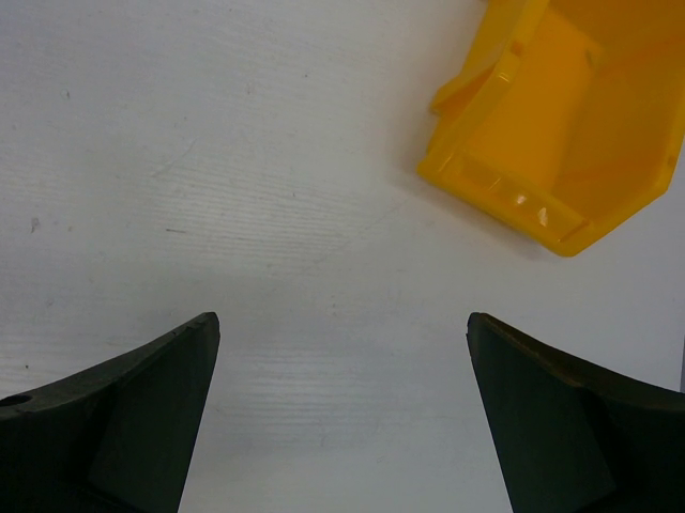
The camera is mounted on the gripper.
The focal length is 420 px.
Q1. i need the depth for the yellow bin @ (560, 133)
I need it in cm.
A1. 29.4 centimeters

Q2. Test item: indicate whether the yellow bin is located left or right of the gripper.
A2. right

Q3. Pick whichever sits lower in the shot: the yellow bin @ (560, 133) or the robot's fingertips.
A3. the robot's fingertips

